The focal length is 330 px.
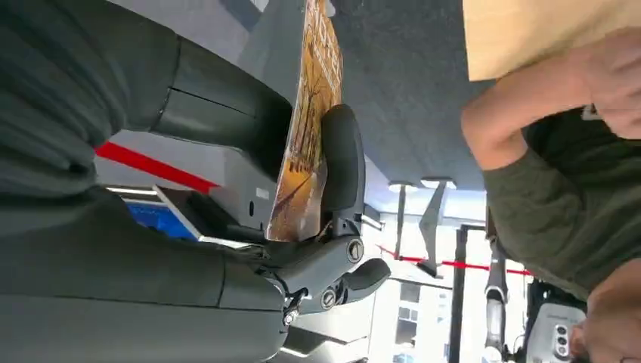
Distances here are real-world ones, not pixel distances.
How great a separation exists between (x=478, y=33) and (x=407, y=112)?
1.902 m

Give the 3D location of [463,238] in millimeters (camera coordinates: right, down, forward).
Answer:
(2293, 881, 5245)

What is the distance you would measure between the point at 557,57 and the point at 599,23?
5.5cm

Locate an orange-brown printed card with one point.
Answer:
[306,128]

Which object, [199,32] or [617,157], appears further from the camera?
[199,32]

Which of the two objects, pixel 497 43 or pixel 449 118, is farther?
pixel 449 118

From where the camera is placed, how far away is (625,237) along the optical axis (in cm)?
59.8

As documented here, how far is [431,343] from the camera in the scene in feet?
16.258

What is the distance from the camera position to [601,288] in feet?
1.969

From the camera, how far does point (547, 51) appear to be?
0.402 meters

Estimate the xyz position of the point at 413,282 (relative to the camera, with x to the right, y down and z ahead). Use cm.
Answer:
(152.4, 163.6, 541.2)

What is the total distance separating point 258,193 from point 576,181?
86.9cm

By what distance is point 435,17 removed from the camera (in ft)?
4.463

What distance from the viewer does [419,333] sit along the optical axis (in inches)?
200.84

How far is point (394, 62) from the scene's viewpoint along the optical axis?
5.641 feet

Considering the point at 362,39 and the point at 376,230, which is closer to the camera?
the point at 362,39

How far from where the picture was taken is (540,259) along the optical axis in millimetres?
630

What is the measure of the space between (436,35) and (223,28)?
42.54 inches
